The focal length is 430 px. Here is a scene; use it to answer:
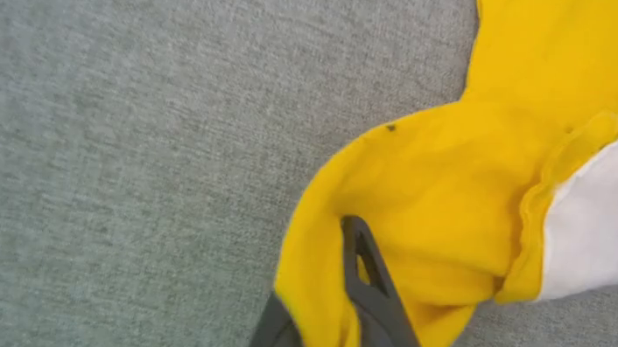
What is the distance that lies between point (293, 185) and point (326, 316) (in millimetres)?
57

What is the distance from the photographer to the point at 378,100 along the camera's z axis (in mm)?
134

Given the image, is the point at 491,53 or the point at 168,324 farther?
the point at 491,53

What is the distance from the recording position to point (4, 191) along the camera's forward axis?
0.349 feet

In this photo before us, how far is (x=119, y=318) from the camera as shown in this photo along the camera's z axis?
0.11m

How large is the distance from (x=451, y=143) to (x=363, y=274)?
0.05 meters

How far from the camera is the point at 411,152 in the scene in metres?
0.12

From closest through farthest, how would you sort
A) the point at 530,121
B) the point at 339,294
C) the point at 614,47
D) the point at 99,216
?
the point at 339,294 → the point at 99,216 → the point at 530,121 → the point at 614,47

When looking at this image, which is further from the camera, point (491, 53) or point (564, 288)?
point (491, 53)

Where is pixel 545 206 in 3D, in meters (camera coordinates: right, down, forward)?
(0.067, 0.010, 0.116)

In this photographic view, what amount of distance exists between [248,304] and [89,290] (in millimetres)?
38

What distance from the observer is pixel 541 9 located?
0.16 meters

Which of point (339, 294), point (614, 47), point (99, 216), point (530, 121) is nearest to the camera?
point (339, 294)

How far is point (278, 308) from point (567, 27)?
0.16m

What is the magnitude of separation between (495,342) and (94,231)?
123 millimetres

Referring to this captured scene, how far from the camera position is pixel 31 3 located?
11.3 cm

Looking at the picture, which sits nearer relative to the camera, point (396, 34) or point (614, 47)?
point (396, 34)

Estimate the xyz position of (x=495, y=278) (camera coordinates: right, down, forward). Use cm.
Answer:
(5.5, 3.1, 12.4)

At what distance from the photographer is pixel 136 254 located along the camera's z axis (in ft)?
0.37

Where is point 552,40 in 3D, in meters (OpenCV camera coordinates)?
(0.094, -0.051, 0.157)

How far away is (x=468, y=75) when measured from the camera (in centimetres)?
14.4

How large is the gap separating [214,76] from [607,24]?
0.16 metres

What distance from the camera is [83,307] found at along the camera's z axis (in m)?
0.11
